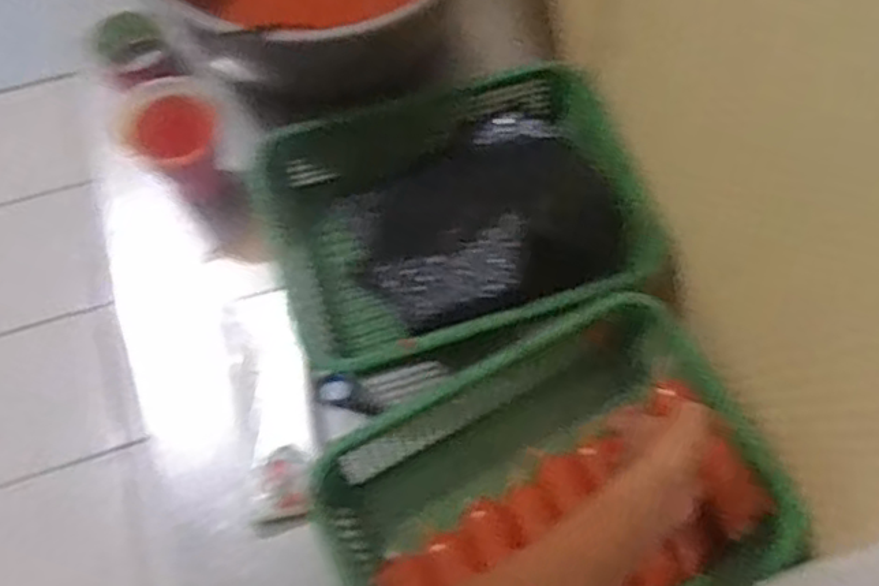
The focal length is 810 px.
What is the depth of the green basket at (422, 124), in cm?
80.0
